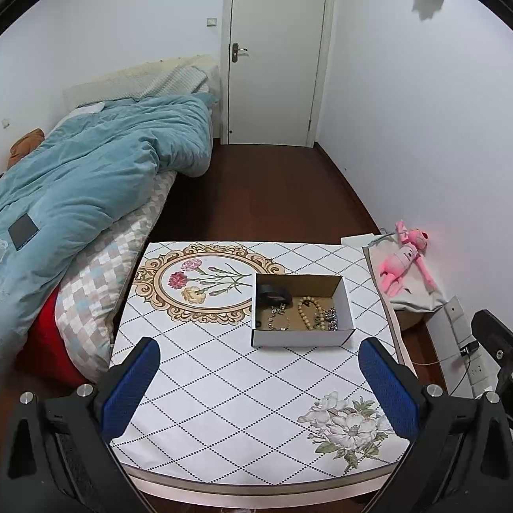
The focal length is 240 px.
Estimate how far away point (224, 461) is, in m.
0.289
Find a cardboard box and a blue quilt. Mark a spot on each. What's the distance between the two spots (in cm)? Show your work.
Cardboard box: at (326, 289), depth ~ 49.1 cm
Blue quilt: at (96, 166), depth ~ 53.6 cm
Offset in the image plane ~ 69.0 cm
Depth offset = 53.6 - 49.1 = 4.5 cm
Total distance = sqrt(offset in the image plane**2 + depth offset**2) = sqrt(69.0**2 + 4.5**2) = 69.1 cm
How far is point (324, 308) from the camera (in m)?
0.491
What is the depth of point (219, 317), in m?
0.469
